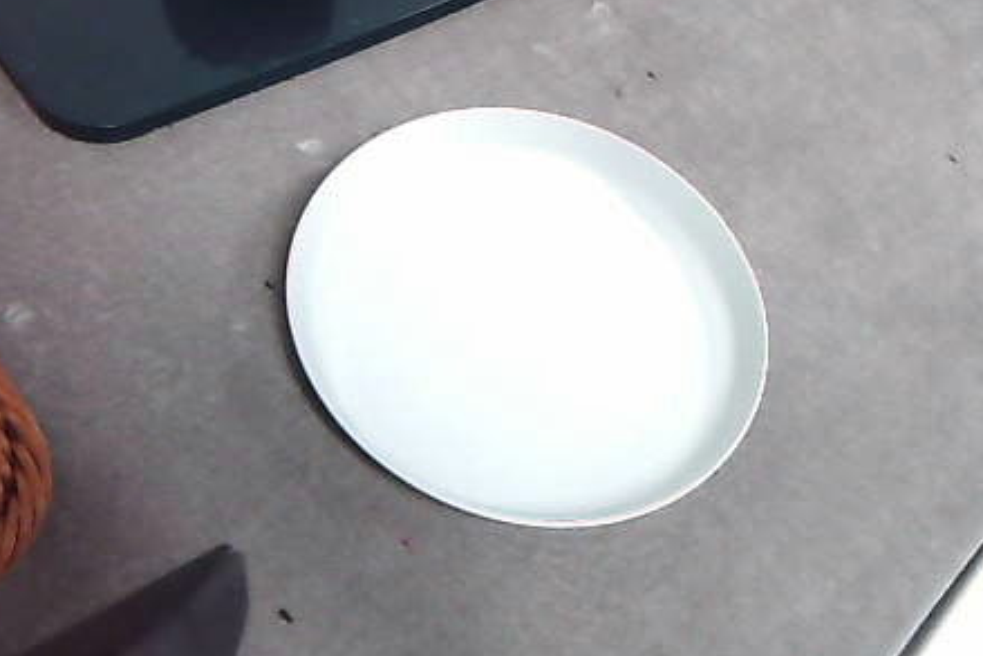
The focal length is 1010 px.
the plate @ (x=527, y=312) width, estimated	7.4 in
